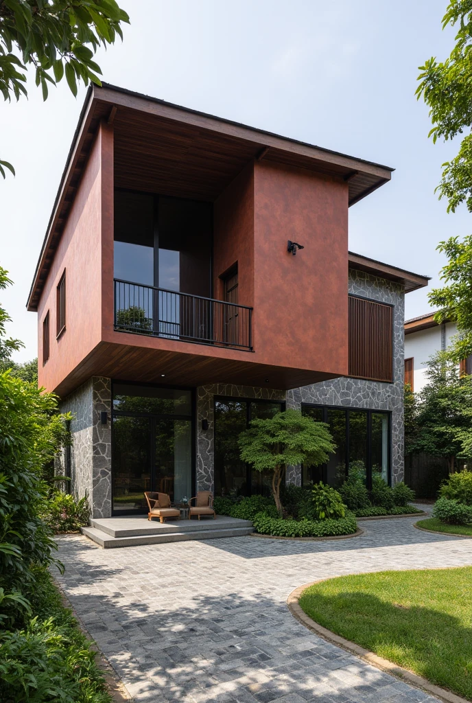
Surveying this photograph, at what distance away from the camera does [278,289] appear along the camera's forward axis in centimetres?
1087

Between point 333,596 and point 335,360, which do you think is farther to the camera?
point 335,360

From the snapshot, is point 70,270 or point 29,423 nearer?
point 29,423

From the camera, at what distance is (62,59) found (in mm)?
2842

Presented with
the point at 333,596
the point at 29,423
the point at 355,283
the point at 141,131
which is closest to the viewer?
the point at 29,423

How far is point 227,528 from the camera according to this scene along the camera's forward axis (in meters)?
11.2

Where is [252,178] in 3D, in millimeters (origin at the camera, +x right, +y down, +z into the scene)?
(348, -3734, 10766)

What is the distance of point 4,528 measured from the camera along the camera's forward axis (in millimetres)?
3078

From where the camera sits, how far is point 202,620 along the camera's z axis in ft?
18.0

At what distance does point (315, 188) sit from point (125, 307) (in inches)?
205

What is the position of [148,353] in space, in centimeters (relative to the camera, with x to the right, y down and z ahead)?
(-167, 3, 956)

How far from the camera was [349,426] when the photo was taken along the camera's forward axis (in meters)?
15.8

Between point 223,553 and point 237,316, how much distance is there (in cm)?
505

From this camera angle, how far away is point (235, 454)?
44.5 feet

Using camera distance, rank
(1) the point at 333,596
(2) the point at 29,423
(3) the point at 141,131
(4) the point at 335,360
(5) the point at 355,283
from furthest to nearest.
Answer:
1. (5) the point at 355,283
2. (4) the point at 335,360
3. (3) the point at 141,131
4. (1) the point at 333,596
5. (2) the point at 29,423

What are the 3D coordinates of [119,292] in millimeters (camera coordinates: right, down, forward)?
(-2362, -1199, 10086)

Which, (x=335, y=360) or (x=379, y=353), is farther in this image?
(x=379, y=353)

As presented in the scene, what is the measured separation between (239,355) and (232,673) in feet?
21.7

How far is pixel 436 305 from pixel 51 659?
890 centimetres

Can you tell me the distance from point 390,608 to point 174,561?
12.9 feet

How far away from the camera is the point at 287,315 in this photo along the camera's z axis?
36.1 feet

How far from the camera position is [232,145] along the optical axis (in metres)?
10.3

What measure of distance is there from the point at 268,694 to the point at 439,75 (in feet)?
25.7
